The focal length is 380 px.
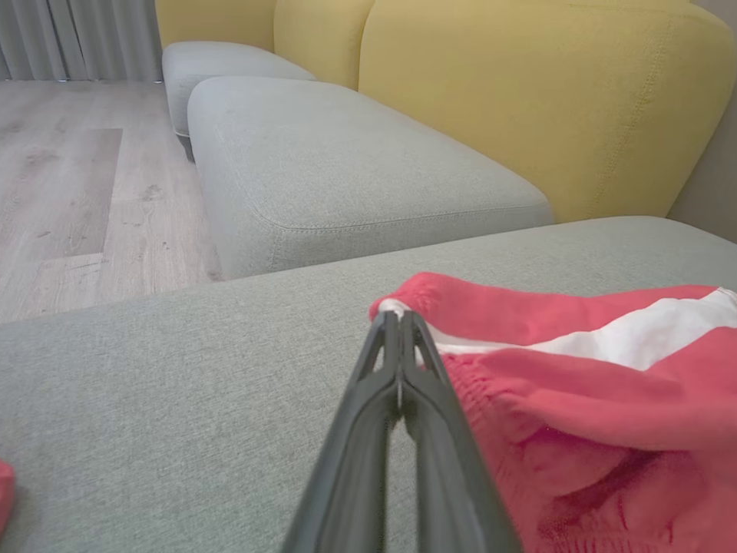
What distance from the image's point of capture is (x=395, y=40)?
120.6 centimetres

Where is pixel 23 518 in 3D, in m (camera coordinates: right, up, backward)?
(-0.146, -0.102, -0.156)

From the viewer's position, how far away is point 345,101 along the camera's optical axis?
3.455ft

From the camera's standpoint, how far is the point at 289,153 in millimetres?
654

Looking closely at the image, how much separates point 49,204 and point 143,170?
35.8 centimetres

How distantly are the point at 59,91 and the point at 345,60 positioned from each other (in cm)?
202.8

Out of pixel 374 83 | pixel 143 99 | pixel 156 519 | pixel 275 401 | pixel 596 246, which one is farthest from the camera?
pixel 143 99

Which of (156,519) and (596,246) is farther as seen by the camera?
(596,246)

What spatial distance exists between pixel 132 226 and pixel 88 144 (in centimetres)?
83.4

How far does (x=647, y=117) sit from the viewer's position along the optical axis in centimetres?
60.1

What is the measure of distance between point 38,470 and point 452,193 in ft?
1.860

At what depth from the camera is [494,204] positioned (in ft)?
2.038

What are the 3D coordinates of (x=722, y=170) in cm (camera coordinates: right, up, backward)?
(74.1, 22.6, -71.9)

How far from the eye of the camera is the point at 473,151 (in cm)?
84.9

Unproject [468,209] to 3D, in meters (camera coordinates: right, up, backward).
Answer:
(0.161, 0.108, -0.599)

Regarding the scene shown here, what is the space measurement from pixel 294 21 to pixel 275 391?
223.5 cm

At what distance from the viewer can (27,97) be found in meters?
2.179

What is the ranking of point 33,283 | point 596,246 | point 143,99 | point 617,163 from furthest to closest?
1. point 143,99
2. point 33,283
3. point 617,163
4. point 596,246

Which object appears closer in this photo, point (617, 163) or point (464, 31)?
point (617, 163)

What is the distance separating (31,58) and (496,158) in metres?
3.211

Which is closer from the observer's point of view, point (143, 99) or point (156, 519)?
point (156, 519)

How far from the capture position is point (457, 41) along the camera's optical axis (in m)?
0.950

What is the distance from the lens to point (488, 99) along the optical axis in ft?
2.846
